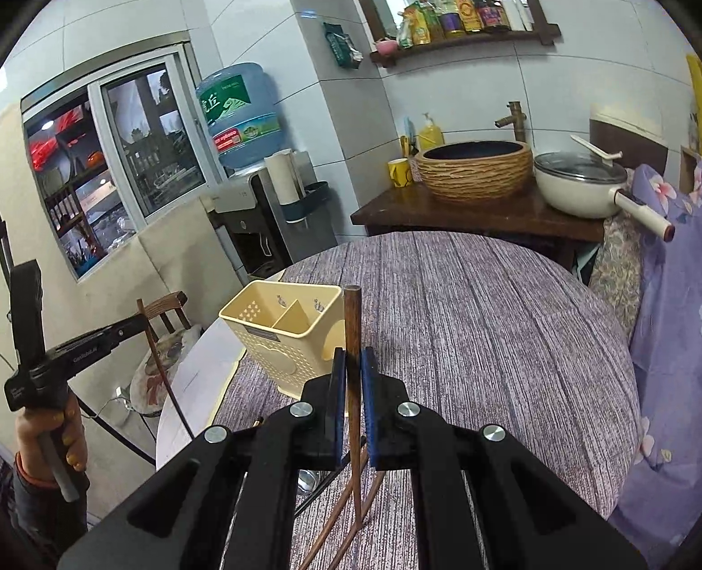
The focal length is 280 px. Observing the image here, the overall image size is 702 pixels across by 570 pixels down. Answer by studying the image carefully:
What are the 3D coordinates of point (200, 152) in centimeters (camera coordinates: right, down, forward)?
(-63.7, -55.9, 95.0)

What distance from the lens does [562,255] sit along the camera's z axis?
0.584 meters

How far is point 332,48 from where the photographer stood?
716 mm

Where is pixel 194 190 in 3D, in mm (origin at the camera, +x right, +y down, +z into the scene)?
(-656, -396, 980)

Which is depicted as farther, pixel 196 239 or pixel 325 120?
pixel 196 239

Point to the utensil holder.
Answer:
(285, 328)

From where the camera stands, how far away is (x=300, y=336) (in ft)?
0.757

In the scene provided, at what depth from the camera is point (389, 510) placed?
0.679ft

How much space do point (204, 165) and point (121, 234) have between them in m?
0.456

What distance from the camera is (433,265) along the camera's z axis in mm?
539

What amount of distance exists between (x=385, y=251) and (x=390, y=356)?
1.034 ft

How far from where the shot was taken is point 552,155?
57.8 cm

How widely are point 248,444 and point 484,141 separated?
3.537ft

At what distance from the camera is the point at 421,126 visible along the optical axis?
1.017m

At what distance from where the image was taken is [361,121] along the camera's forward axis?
91.7 cm

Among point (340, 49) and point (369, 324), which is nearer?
point (369, 324)

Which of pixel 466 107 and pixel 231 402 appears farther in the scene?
pixel 466 107

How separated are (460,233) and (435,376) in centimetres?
39.4
